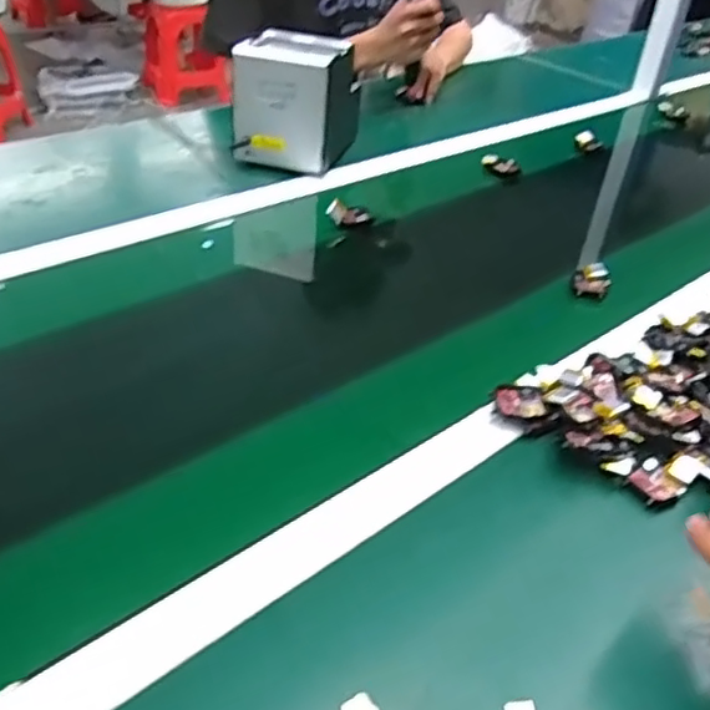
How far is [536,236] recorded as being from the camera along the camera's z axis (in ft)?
5.178

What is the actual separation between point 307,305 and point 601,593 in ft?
3.380

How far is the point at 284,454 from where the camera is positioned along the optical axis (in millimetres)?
823

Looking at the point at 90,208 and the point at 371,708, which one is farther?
the point at 90,208

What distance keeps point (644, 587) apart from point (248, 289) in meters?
1.007

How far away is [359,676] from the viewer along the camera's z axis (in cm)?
42.3

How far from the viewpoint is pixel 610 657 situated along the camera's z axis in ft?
1.488

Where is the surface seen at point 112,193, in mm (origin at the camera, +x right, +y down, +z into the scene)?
(-302, -201, 928)

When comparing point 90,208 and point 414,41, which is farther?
point 414,41

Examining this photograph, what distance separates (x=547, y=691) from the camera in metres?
0.426

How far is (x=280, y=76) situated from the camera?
0.908m

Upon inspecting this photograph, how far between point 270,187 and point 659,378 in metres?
0.570

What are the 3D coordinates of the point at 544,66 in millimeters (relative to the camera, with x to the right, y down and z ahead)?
(416, -632, 1634)

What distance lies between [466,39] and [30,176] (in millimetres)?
913

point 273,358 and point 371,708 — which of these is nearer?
point 371,708

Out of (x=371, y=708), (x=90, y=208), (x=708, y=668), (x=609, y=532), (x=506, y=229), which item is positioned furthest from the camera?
(x=506, y=229)

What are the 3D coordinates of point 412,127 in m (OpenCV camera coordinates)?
(0.096, -0.378, 1.241)

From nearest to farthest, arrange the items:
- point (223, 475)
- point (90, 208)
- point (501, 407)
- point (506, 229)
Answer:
point (501, 407)
point (223, 475)
point (90, 208)
point (506, 229)

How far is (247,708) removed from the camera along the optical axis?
15.82 inches

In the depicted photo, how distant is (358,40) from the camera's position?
1.215 m

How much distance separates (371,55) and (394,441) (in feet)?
2.325

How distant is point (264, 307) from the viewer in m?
1.408

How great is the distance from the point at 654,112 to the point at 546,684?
4.151 feet
